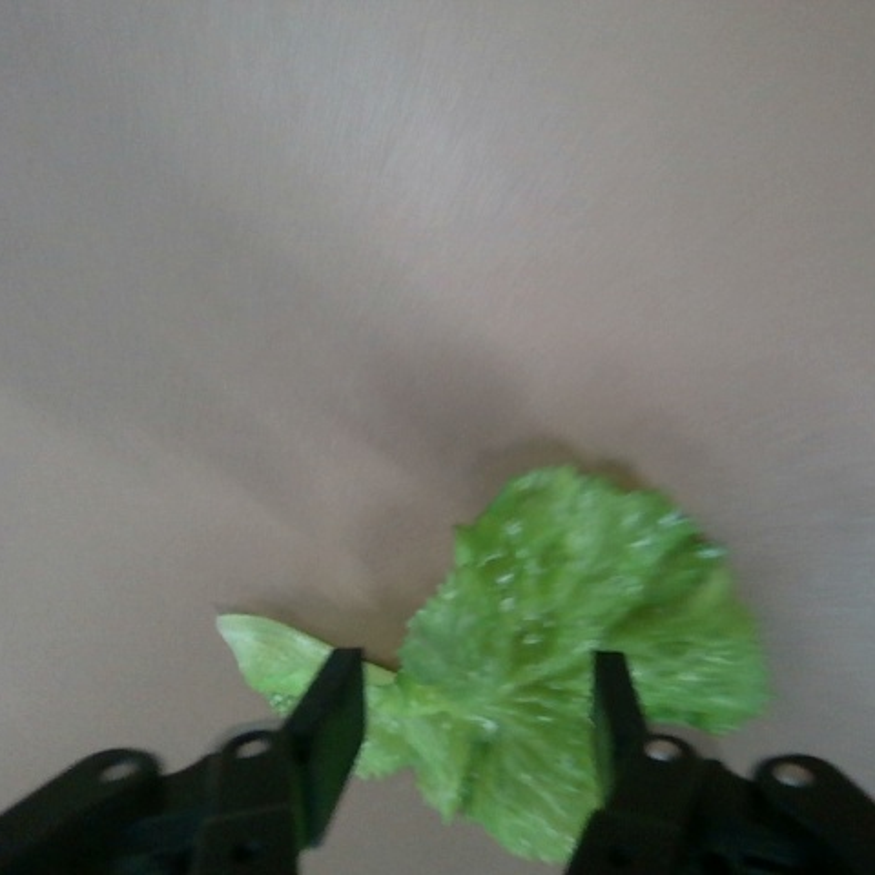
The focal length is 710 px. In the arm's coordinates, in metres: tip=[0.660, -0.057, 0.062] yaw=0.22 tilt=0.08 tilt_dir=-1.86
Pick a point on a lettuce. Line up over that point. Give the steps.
Lettuce: at (551, 638)
Where the gripper would land: (492, 623)
Error right in the image ≈ 0.018 m
Error up in the image ≈ -0.005 m
Image right, in the arm's axes = (cos(yaw), sin(yaw)) = (cos(0.22), sin(0.22)) = (0.976, 0.218)
Image up, in the arm's axes = (-sin(yaw), cos(yaw)) = (-0.218, 0.976)
Move = error right × image right + error up × image up = 0.018 × (0.976, 0.218) + (-0.005) × (-0.218, 0.976) = (0.019, -0.001) m
New position = tip + move = (0.660, -0.057) + (0.019, -0.001) = (0.679, -0.058) m
Length of the move = √(0.019² + (-0.001)²) = 0.019 m
Already lined up (within 0.02 m)? 0.019 < 0.02, so yes
